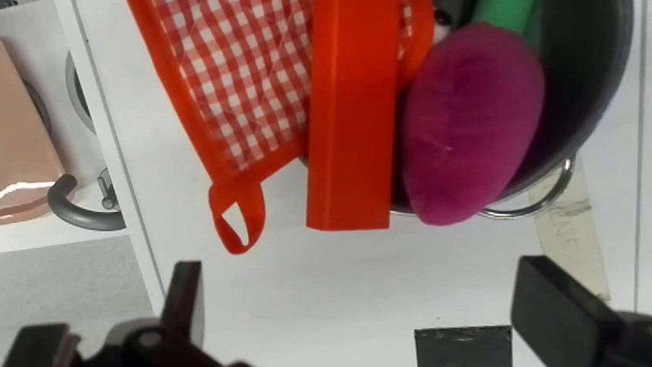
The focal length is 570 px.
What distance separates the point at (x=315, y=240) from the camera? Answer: Approximately 0.30 metres.
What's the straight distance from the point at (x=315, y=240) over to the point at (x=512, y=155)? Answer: 0.12 metres
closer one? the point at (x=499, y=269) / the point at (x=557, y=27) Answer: The closer one is the point at (x=557, y=27).
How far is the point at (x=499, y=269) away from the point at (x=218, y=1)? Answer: It comes to 0.19 metres.
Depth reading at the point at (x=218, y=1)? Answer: About 0.19 metres.
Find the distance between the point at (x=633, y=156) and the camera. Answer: Approximately 0.27 metres.
